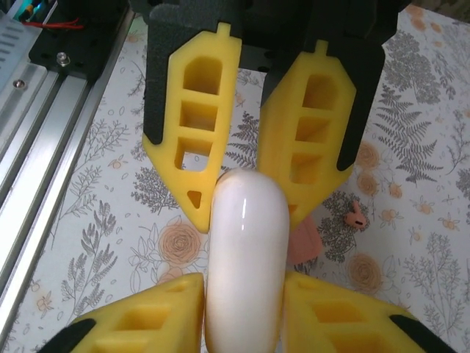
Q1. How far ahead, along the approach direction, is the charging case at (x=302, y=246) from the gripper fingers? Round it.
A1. 15 cm

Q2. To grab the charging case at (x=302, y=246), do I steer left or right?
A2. right

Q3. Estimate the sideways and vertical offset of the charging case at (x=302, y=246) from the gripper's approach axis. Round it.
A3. right by 6 cm; down by 11 cm

